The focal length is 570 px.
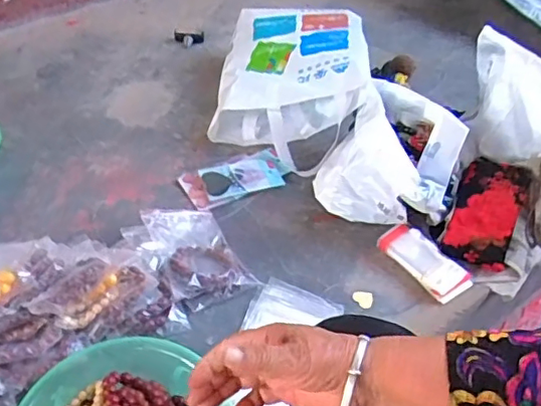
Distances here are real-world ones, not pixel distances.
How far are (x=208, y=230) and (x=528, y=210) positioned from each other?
50.4 centimetres

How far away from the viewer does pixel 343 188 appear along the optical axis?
93.0 centimetres

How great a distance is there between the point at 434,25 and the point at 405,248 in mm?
826

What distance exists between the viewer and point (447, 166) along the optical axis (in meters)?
0.88

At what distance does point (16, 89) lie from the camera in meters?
1.21

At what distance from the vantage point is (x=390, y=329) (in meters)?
0.55

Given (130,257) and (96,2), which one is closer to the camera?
(130,257)

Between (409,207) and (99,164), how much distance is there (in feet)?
1.81

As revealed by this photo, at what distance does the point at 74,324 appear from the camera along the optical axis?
716 millimetres

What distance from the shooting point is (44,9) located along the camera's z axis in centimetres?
143.1

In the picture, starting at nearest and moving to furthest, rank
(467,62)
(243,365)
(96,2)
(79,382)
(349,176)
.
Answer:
(243,365) → (79,382) → (349,176) → (467,62) → (96,2)

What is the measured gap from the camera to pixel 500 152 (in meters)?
0.97

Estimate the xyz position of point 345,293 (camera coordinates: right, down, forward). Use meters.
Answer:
(0.110, 0.133, 0.836)

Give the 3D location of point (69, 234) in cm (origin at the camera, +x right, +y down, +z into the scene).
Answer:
(-31.2, 4.9, 88.8)

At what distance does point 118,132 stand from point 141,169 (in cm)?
12.3

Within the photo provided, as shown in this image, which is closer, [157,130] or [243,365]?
[243,365]

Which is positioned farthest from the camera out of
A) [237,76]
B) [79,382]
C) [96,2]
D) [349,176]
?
[96,2]

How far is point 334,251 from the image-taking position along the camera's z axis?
35.11 inches

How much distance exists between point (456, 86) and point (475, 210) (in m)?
0.47

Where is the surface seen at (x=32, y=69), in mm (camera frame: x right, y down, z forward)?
(-521, -292, 1251)

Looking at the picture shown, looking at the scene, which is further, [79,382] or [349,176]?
[349,176]

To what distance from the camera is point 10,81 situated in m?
1.23

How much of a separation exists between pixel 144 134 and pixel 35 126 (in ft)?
0.69
